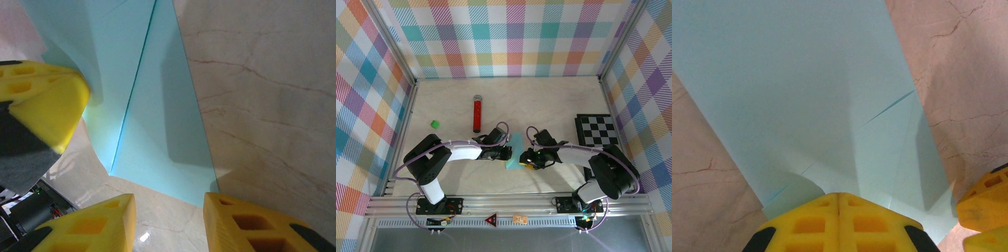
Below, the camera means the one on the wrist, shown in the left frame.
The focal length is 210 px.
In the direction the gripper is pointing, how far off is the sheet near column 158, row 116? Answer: 16mm
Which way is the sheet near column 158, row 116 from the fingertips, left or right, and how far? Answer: left: 5mm
